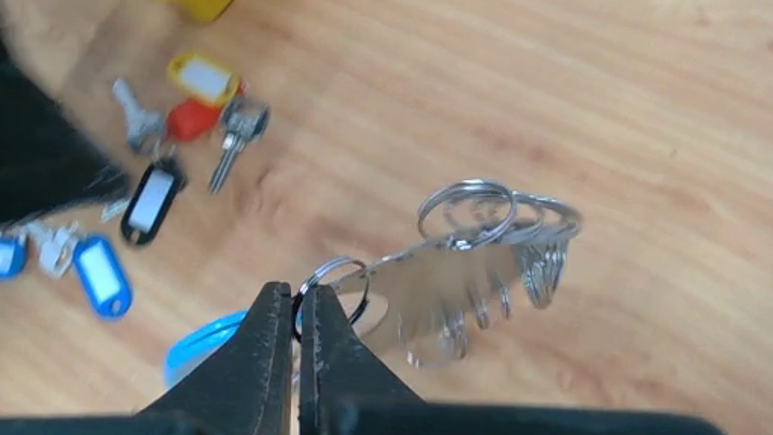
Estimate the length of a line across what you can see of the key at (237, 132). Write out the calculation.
Real size: about 5.3 cm
Endpoints: (209, 190), (254, 101)
Size in the image = sqrt((254 - 209)^2 + (190 - 101)^2) = 100 px
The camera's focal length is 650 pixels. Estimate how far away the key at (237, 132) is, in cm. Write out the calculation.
Depth = focal length * real size / size in the image = 650 * 5.3 / 100 = 34.5 cm
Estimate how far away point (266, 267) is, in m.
0.324
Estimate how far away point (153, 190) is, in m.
0.347
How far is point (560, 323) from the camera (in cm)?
28.1
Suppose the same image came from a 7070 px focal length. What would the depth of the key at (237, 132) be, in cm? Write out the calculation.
Depth = focal length * real size / size in the image = 7070 * 5.3 / 100 = 374.7 cm
